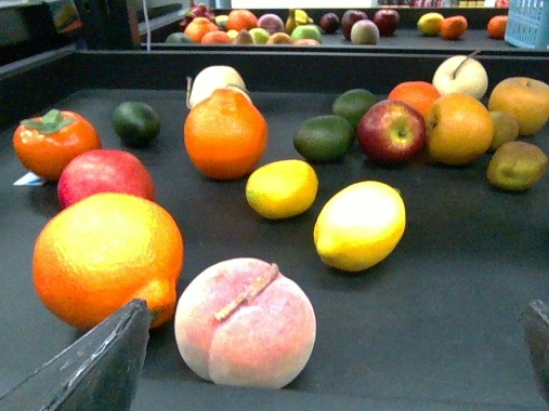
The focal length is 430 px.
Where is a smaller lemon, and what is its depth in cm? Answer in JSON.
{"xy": [282, 188], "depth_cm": 42.6}
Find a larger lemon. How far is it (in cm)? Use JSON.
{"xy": [360, 225], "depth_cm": 34.9}
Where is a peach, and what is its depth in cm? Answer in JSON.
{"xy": [245, 322], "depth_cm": 23.3}
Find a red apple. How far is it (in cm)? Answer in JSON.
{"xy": [391, 131], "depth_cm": 53.0}
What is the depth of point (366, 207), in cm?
35.5
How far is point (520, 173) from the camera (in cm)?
48.6
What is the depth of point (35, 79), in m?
0.736
